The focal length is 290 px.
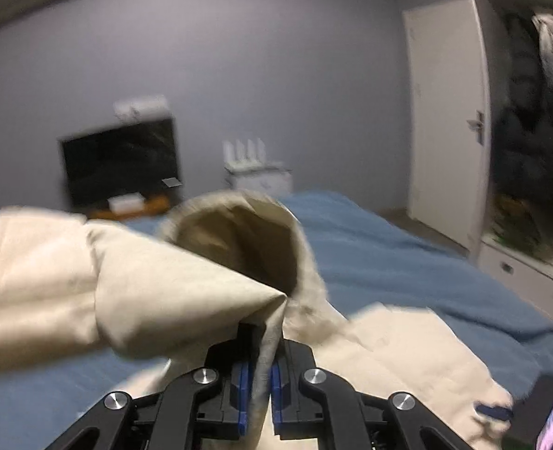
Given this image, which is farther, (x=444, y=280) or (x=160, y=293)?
(x=444, y=280)

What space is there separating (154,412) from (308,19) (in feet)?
7.650

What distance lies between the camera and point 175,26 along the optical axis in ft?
4.823

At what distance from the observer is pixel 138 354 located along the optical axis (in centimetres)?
8.2

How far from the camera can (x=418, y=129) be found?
7.185 ft

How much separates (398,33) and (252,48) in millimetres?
1411

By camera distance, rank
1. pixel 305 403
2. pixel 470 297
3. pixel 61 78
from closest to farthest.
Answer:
1. pixel 305 403
2. pixel 470 297
3. pixel 61 78

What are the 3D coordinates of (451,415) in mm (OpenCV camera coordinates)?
(214, 217, 235)

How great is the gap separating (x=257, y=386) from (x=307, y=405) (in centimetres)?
2.1

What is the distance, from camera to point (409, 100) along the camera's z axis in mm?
2205

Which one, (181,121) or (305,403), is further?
(181,121)

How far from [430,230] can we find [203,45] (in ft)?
7.364

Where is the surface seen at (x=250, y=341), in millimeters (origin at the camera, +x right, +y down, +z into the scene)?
(-8, 38, 89)

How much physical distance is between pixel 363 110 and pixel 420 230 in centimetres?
109.0

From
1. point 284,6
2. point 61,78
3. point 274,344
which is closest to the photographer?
point 274,344

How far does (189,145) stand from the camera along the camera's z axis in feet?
5.583

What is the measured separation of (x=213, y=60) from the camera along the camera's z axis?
5.305 feet

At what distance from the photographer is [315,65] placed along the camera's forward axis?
1.845 metres

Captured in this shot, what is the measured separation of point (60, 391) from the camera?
28.1 centimetres

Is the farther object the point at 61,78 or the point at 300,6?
the point at 300,6

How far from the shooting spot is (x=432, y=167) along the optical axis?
2.144 metres

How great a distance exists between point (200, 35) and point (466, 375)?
205.8 centimetres

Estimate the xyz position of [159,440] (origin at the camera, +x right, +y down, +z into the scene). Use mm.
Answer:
(-26, 48, 47)
